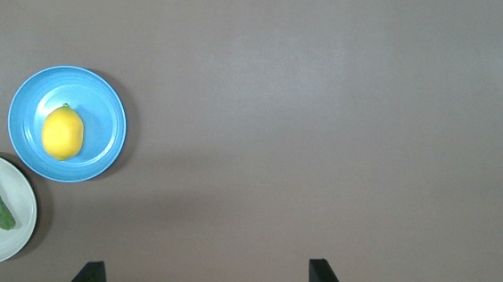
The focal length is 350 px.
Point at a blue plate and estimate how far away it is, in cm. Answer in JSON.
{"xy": [55, 86], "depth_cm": 59.1}
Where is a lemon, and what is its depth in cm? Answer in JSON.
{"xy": [63, 128], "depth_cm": 54.5}
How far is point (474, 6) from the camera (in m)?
0.60
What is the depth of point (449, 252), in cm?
63.9
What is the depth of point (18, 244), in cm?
60.0
